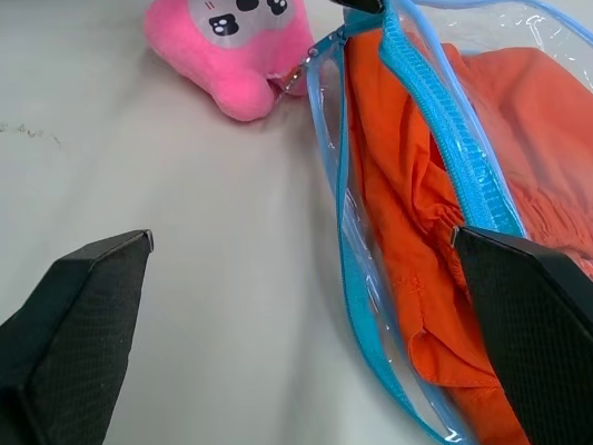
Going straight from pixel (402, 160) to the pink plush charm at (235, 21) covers 11.5 centimeters.
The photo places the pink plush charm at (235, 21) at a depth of 22.4 centimeters.
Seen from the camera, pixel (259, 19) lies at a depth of 22.8 centimeters.
